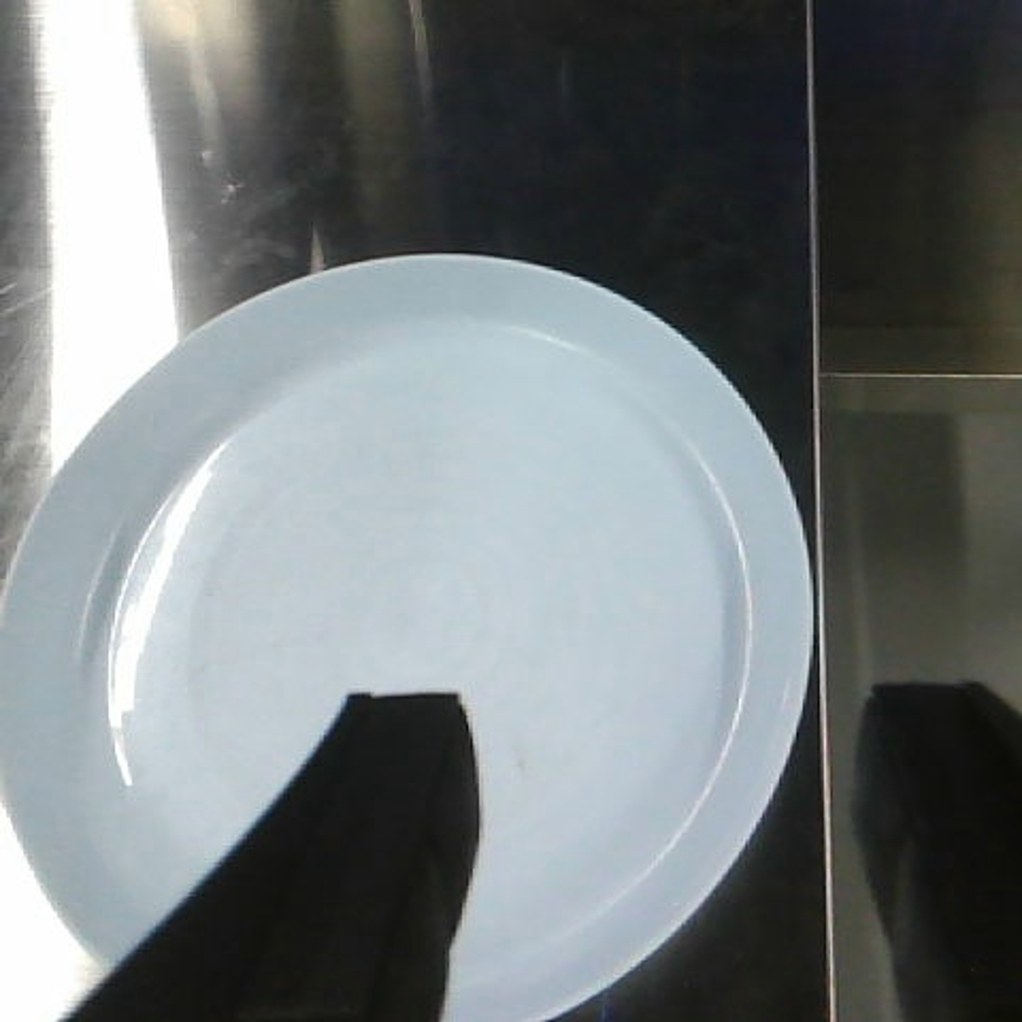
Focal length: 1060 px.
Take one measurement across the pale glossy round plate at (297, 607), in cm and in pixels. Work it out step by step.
Real size ≈ 18.3 cm
Opposite edges: (17, 557), (801, 698)
Size in pixels = sqrt((801 - 17)^2 + (698 - 557)^2) = 797 px
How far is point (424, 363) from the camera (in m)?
0.285
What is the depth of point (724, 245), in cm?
29.8
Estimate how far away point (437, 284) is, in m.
0.280
